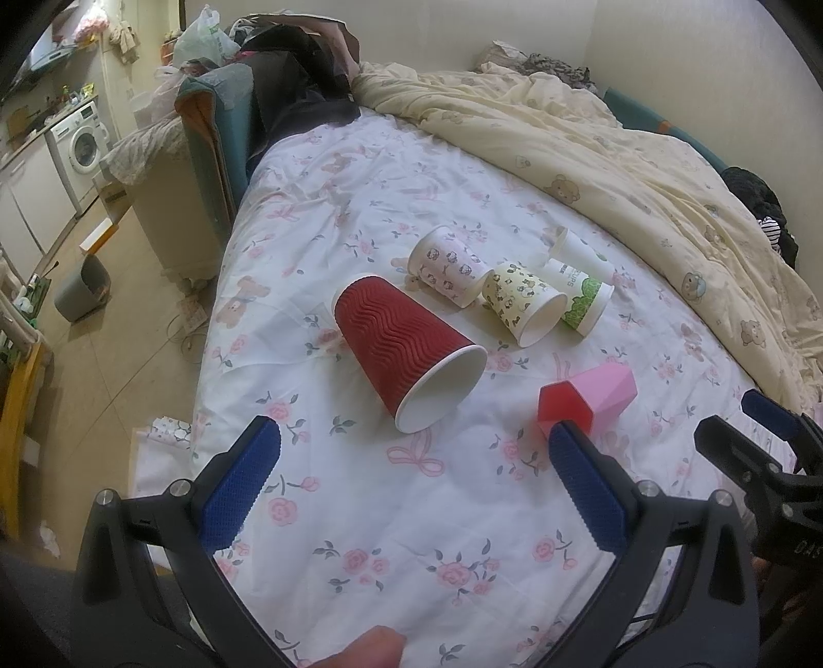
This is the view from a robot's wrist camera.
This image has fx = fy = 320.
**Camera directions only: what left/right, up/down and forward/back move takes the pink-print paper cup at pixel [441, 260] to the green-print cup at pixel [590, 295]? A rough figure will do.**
158 millimeters right / 32 millimeters down / 10 millimeters back

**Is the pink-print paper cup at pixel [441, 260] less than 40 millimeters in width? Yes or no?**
No

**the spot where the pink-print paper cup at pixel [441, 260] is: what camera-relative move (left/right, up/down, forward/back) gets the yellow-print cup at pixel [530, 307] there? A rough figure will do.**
79 millimeters left / 47 millimeters up / 29 millimeters forward

